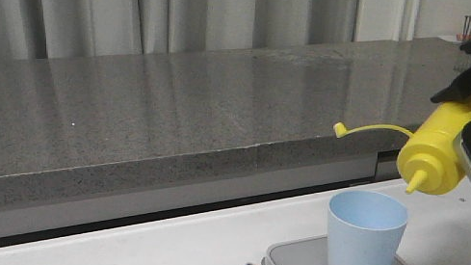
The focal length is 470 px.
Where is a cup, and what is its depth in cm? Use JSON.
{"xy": [366, 220], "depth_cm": 49.0}
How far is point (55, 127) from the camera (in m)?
0.701
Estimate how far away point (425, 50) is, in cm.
123.5
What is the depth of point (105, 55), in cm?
112.3
